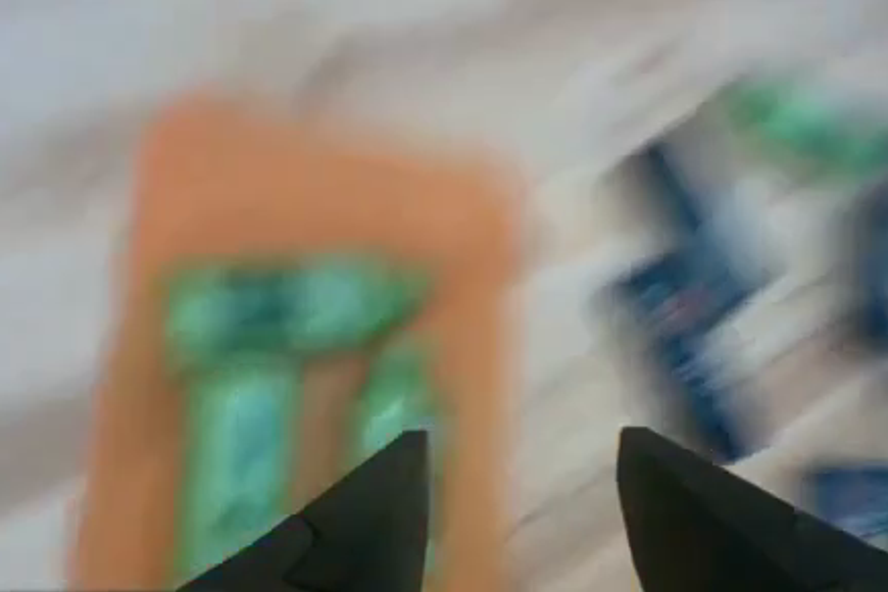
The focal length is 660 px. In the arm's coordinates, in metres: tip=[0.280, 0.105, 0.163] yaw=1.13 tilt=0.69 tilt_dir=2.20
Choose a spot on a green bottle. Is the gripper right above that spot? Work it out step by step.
Green bottle: pixel (243, 397)
Going straight down, the gripper lands at: (340, 477)
Gap right in the image ≈ -0.041 m
Gap up in the image ≈ 0.027 m
Image right, in the arm's axes = (cos(yaw), sin(yaw)) = (cos(1.13), sin(1.13)) = (0.427, 0.904)
Image up, in the arm's axes = (-sin(yaw), cos(yaw)) = (-0.904, 0.427)
Move = gap right × image right + gap up × image up = -0.041 × (0.427, 0.904) + 0.027 × (-0.904, 0.427) = (-0.042, -0.026) m
Goal = tip + move = (0.280, 0.105) + (-0.042, -0.026) = (0.238, 0.079) m
Length of the move = √((-0.042)² + (-0.026)²) = 0.049 m
Lined up (within 0.02 m)? 0.049 ≥ 0.02, so no
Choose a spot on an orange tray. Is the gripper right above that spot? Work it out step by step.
Orange tray: pixel (266, 186)
Going straight down, the gripper lands at: (340, 477)
Gap right in the image ≈ -0.038 m
Gap up in the image ≈ 0.121 m
Image right, in the arm's axes = (cos(yaw), sin(yaw)) = (cos(1.13), sin(1.13)) = (0.427, 0.904)
Image up, in the arm's axes = (-sin(yaw), cos(yaw)) = (-0.904, 0.427)
Move = gap right × image right + gap up × image up = -0.038 × (0.427, 0.904) + 0.121 × (-0.904, 0.427) = (-0.126, 0.017) m
Goal = tip + move = (0.280, 0.105) + (-0.126, 0.017) = (0.154, 0.122) m
Length of the move = √((-0.126)² + 0.017²) = 0.127 m
Lined up (within 0.02 m)? 0.127 ≥ 0.02, so no
